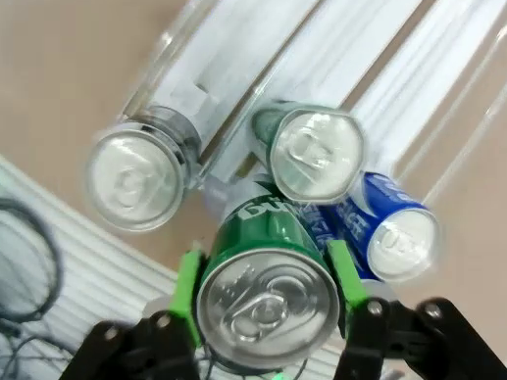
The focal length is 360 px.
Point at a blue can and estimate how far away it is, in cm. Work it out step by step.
Location: (391, 230)
Edge pixels: (360, 256), (416, 200)
Size in the image = √((416 - 360)² + (256 - 200)²) = 79 px
Real size ≈ 4.8 cm
Depth = focal length · real size / size in the image = 360 · 4.8 / 79 = 21.9 cm
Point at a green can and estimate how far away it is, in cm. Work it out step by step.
Location: (309, 146)
Edge pixels: (298, 200), (312, 104)
Size in the image = √((312 - 298)² + (200 - 104)²) = 97 px
Real size ≈ 4.9 cm
Depth = focal length · real size / size in the image = 360 · 4.9 / 97 = 18.2 cm
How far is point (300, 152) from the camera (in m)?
0.17
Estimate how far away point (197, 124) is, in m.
0.29
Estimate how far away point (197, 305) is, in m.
0.11
